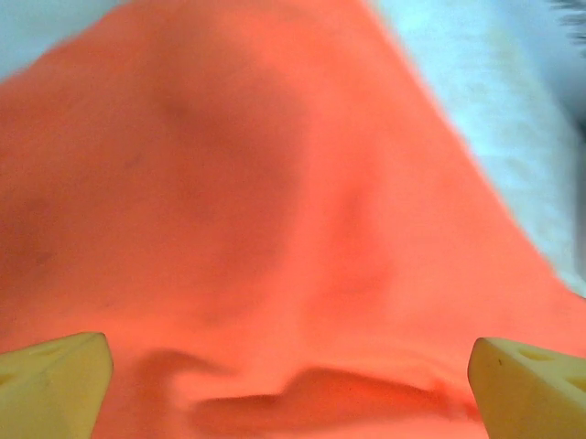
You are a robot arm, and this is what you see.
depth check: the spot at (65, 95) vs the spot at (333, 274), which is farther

spot at (333, 274)

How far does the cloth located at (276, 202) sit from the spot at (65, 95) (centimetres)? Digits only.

10.1

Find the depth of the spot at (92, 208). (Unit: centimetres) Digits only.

14.3

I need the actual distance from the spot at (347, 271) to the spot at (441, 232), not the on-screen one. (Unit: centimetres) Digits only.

8.1

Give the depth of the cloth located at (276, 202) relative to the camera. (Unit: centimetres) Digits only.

18.3

